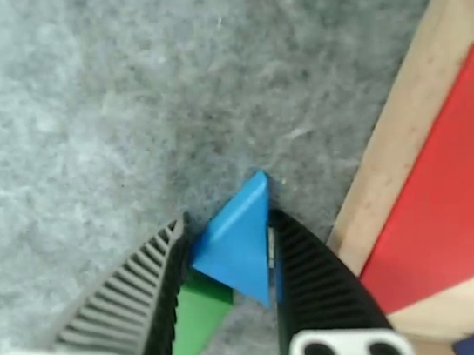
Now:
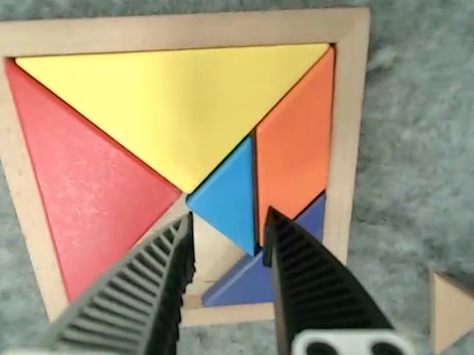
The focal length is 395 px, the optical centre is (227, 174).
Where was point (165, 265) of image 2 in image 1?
on the gripper
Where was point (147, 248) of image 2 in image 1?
on the gripper
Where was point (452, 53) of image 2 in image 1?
out of view
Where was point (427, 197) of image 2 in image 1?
out of view
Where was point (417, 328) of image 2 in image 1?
out of view
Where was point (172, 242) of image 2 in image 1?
on the gripper
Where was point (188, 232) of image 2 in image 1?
on the gripper
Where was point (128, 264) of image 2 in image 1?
on the gripper
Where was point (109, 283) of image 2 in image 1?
on the gripper
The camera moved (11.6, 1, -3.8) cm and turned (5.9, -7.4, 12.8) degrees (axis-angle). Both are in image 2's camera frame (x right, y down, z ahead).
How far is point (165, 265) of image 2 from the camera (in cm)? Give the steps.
Same point in image 1: it moves with the camera, so can't triangulate
Depth by eye: about 9.9 cm
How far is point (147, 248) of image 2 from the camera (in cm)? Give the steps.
Same point in image 1: it moves with the camera, so can't triangulate
Depth by eye: about 10.3 cm
